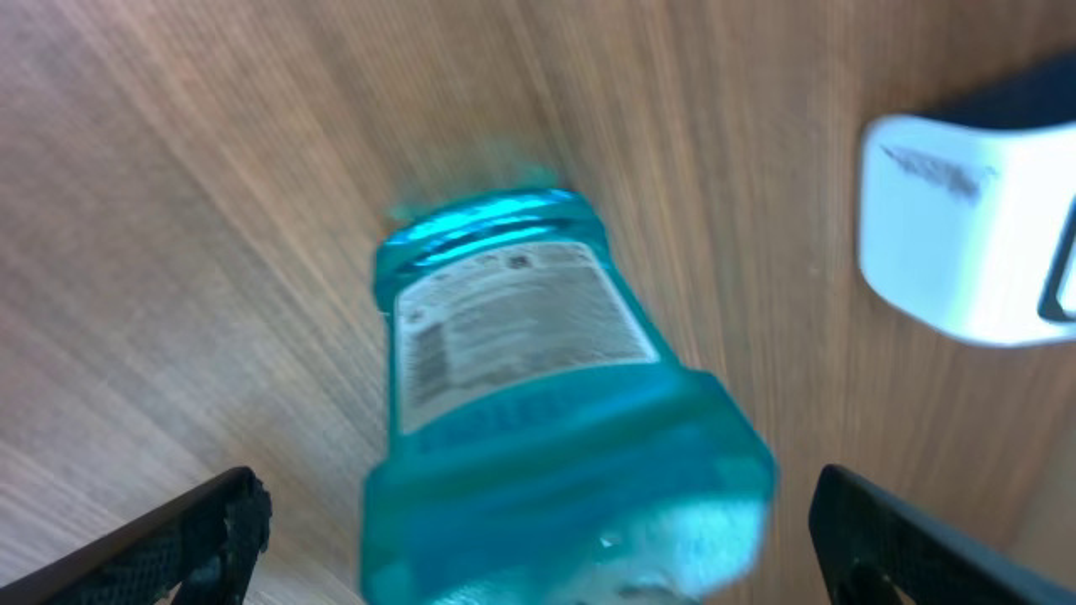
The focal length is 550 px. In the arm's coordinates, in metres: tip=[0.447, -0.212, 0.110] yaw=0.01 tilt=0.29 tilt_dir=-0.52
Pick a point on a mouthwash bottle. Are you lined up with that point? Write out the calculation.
Mouthwash bottle: pixel (569, 488)
Where the gripper would land: (517, 440)
Offset right in the picture: about 0.007 m
Offset up in the picture: about -0.001 m
Picture right, in the arm's axes = (cos(yaw), sin(yaw)) = (cos(0.01), sin(0.01)) = (1.000, 0.010)
Picture up, in the arm's axes = (-sin(yaw), cos(yaw)) = (-0.010, 1.000)
Move = offset right * picture right + offset up * picture up = 0.007 * (1.000, 0.010) + (-0.001) * (-0.010, 1.000) = (0.007, -0.001) m
New position = tip + move = (0.447, -0.212) + (0.007, -0.001) = (0.454, -0.213) m
Length of the move = sqrt(0.007^2 + (-0.001)^2) = 0.007 m
Lined up (within 0.02 m)? 0.007 < 0.02, so yes
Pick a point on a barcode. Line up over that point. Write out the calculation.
Barcode: pixel (427, 360)
Where the gripper would land: (517, 440)
Offset right in the picture: about -0.015 m
Offset up in the picture: about -0.007 m, after correcting for the viewing angle (in raw pixels, the point is above the landing spot)
Picture right, in the arm's axes = (cos(yaw), sin(yaw)) = (cos(0.01), sin(0.01)) = (1.000, 0.010)
Picture up, in the arm's axes = (-sin(yaw), cos(yaw)) = (-0.010, 1.000)
Move = offset right * picture right + offset up * picture up = -0.015 * (1.000, 0.010) + (-0.007) * (-0.010, 1.000) = (-0.015, -0.007) m
New position = tip + move = (0.447, -0.212) + (-0.015, -0.007) = (0.432, -0.219) m
Length of the move = sqrt((-0.015)^2 + (-0.007)^2) = 0.017 m
Lined up before moving (within 0.02 m)? 0.017 < 0.02, so yes
